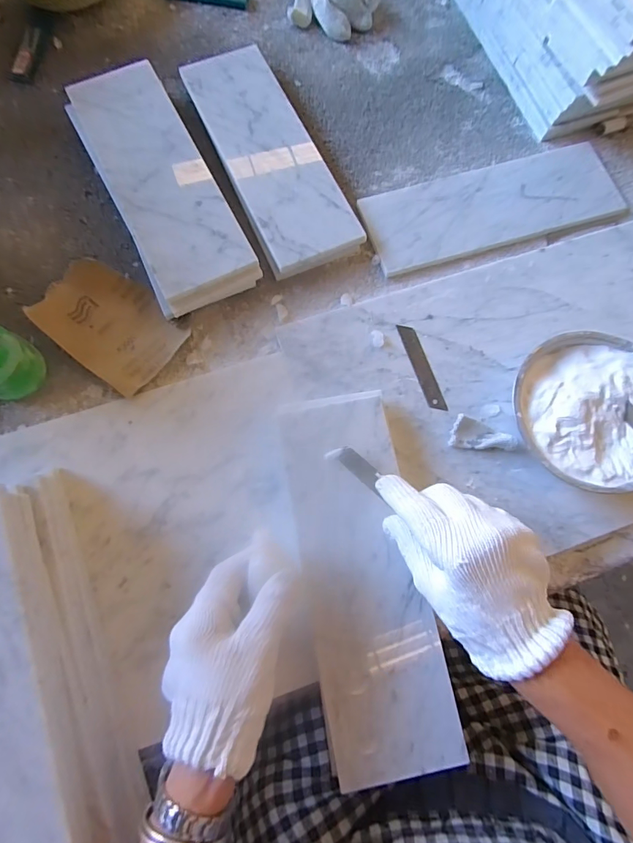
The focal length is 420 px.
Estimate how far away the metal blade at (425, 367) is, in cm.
43.1
